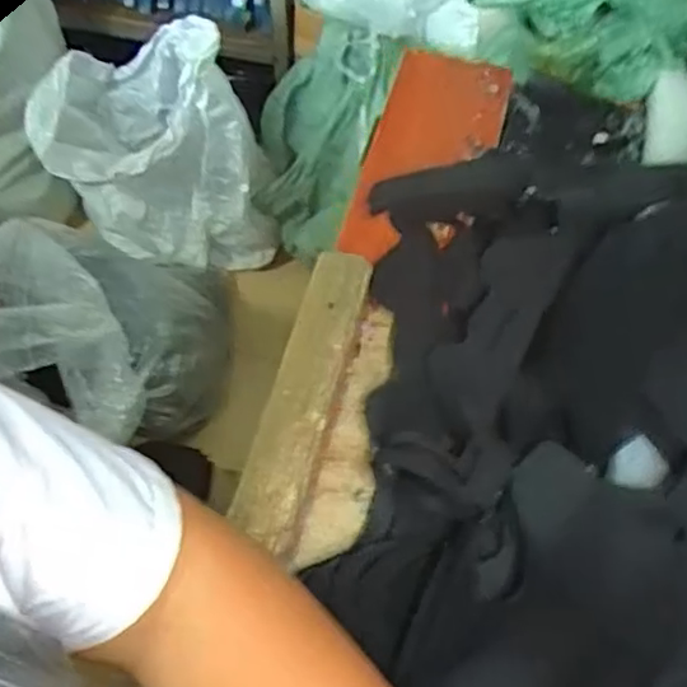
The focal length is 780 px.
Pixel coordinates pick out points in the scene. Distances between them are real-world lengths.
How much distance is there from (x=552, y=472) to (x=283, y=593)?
19.7cm

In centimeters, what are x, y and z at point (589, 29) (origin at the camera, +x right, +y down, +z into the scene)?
(26.2, -33.4, 84.2)

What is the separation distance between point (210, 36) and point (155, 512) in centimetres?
113.0

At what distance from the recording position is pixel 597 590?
0.458 metres

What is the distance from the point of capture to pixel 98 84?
148.9cm

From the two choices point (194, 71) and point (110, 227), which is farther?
point (110, 227)

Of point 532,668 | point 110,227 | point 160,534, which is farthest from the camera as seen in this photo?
point 110,227

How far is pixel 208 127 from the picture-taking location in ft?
4.587

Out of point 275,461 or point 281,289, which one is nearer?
point 275,461

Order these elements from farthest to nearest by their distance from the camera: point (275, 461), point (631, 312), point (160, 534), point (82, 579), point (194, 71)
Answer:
point (194, 71) > point (631, 312) > point (275, 461) > point (160, 534) > point (82, 579)

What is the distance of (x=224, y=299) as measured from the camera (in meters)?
1.789

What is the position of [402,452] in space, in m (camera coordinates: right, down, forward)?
(0.037, 0.067, 0.480)

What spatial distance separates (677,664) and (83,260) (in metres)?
1.235

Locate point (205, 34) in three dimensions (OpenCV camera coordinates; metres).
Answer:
(-0.229, -0.511, 1.308)

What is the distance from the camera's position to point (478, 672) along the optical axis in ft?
1.498

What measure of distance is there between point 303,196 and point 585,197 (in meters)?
1.006

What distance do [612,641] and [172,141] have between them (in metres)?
1.201

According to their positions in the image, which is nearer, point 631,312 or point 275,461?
point 275,461

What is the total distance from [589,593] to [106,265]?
1.167 m

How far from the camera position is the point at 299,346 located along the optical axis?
0.539 metres

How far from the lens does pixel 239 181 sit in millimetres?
1528

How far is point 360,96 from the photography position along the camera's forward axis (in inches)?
52.76

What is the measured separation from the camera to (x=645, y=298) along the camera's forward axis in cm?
61.5
